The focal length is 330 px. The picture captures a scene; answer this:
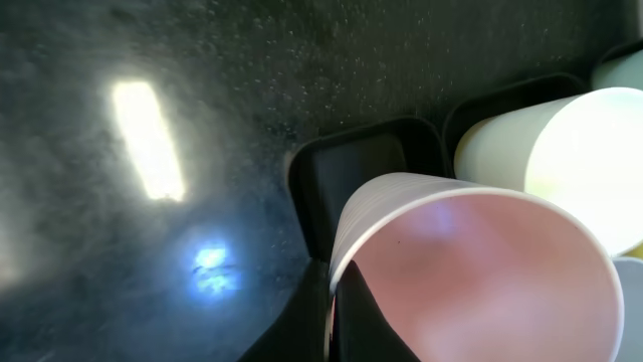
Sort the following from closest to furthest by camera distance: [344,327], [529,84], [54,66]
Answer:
1. [344,327]
2. [54,66]
3. [529,84]

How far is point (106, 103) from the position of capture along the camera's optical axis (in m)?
0.19

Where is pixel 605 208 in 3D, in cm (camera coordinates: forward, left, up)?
(15.9, -14.4, -1.3)

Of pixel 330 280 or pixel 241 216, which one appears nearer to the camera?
pixel 330 280

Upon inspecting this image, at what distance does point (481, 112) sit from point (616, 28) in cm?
12.3

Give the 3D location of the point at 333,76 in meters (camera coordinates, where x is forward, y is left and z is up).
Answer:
(0.211, -0.012, 0.068)

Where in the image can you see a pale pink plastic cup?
(472, 272)

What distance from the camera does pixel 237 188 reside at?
0.21 m

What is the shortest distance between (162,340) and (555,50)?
0.34 meters

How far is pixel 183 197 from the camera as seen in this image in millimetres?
205

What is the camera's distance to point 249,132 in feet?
0.68

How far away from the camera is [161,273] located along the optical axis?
20.7 centimetres

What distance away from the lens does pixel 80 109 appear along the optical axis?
0.19m

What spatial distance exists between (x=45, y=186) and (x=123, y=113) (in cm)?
6.3

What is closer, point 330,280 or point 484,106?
point 330,280

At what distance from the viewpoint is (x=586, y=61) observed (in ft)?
0.78

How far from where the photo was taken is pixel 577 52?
23.6 centimetres

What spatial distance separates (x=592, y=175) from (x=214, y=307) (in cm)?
22.7
